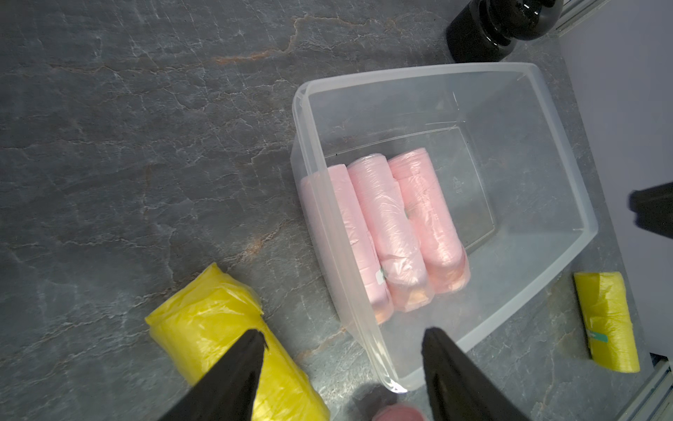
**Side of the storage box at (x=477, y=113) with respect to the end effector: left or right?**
Easy: right.

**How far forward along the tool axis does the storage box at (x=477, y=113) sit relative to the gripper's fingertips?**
Approx. 280 mm.

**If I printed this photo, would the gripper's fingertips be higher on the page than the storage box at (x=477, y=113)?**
No.

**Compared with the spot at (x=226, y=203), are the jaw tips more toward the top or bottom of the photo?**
The jaw tips are nearer the bottom of the photo than the spot at (x=226, y=203).

